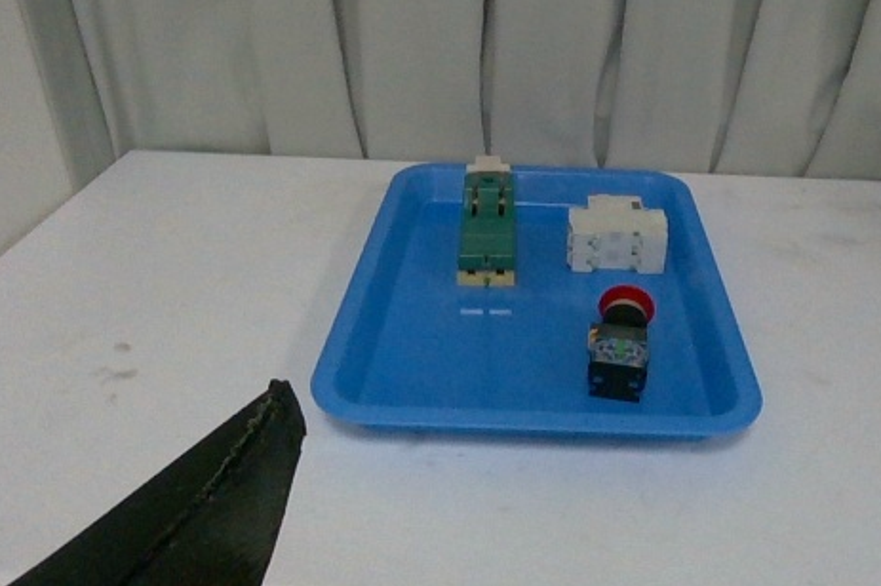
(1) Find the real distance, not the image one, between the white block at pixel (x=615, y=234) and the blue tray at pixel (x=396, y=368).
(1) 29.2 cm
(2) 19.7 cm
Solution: 2
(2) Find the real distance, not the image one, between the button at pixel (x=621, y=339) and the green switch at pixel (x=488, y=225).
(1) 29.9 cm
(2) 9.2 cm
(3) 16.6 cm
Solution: 3
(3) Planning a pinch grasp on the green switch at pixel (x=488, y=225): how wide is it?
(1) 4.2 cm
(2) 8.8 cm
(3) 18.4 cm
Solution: 1
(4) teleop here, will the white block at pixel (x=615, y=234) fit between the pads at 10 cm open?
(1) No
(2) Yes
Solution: 2
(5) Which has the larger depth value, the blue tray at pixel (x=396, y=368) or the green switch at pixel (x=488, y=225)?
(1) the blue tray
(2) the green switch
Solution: 2
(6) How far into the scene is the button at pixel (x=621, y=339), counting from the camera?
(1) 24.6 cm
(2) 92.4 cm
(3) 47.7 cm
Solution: 3
